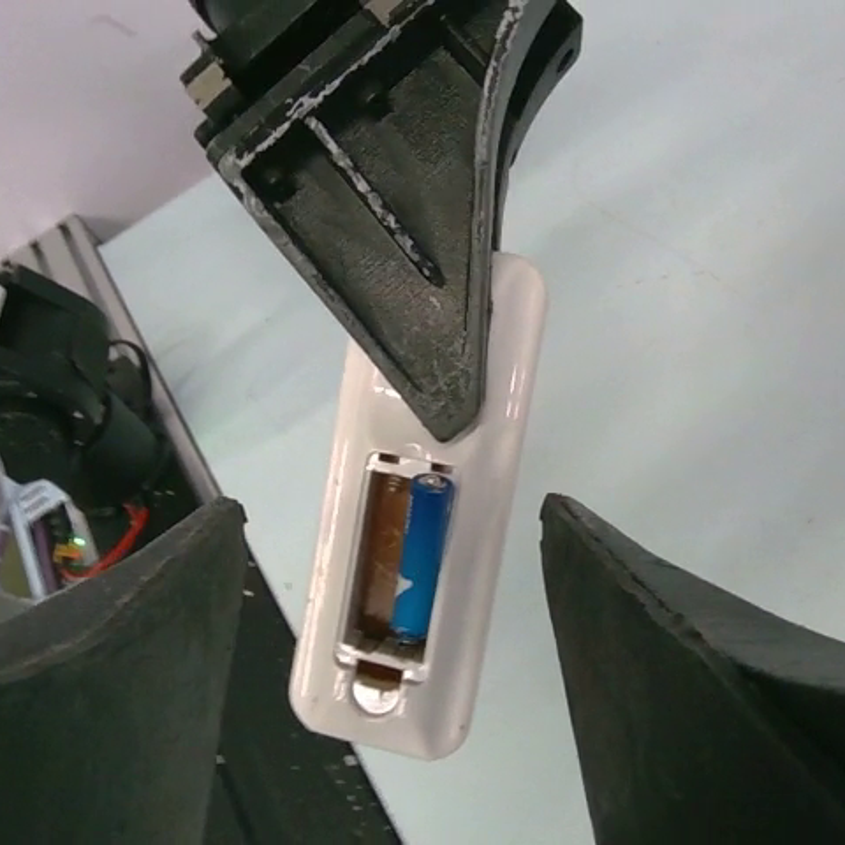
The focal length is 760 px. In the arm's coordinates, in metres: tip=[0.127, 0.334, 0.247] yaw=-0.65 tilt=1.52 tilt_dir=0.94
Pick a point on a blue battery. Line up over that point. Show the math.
Blue battery: at (428, 520)
Where the gripper would land: (455, 607)
Error right in the picture ≈ -0.002 m
Error up in the picture ≈ 0.016 m
Picture right, in the arm's axes = (cos(yaw), sin(yaw)) = (cos(-0.65), sin(-0.65)) = (0.796, -0.605)
Picture up, in the arm's axes = (-sin(yaw), cos(yaw)) = (0.605, 0.796)
Move = error right · picture right + error up · picture up = -0.002 · (0.796, -0.605) + 0.016 · (0.605, 0.796) = (0.008, 0.014) m
Goal = tip + move = (0.127, 0.334) + (0.008, 0.014) = (0.135, 0.348) m
Length of the move = √(0.008² + 0.014²) = 0.016 m
Lined up before moving (within 0.02 m)? 0.016 < 0.02, so yes
